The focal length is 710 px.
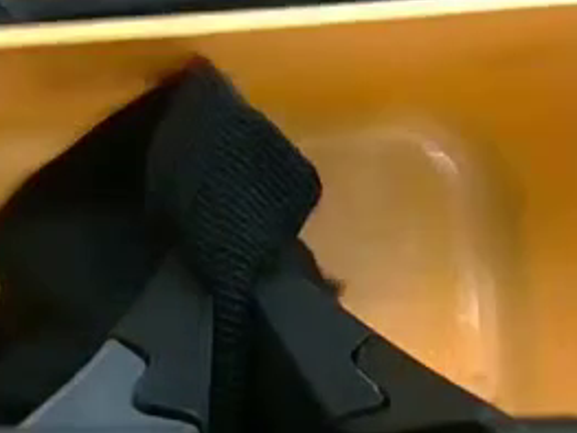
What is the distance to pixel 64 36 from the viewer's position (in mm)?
106

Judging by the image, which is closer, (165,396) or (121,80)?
(165,396)

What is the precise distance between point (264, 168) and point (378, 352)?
0.036 metres

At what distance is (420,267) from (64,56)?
0.126m

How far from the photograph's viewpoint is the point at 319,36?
0.125m

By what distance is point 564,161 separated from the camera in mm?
181

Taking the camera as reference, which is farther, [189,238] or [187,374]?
[189,238]

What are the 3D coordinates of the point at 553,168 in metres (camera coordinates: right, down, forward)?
(0.063, -0.012, 0.187)

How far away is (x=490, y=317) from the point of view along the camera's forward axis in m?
0.209

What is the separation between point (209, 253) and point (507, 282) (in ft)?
0.433

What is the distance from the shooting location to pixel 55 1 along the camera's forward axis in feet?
0.572

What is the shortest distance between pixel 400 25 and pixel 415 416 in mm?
80

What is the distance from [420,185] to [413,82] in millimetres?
44

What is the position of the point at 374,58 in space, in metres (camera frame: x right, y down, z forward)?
(0.017, -0.032, 0.145)

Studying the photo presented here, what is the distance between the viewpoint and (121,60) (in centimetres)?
11.8

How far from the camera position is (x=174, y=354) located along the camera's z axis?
2.78 inches

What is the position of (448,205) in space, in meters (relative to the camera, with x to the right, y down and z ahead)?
(0.043, -0.004, 0.209)

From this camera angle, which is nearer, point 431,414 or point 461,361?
point 431,414

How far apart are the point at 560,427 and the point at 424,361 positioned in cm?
17.3

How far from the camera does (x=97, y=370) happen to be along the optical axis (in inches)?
2.59

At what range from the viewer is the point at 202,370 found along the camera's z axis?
6.8 cm

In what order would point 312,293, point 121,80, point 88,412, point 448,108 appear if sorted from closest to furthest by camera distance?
1. point 88,412
2. point 312,293
3. point 121,80
4. point 448,108

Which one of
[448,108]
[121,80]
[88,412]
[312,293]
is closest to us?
[88,412]
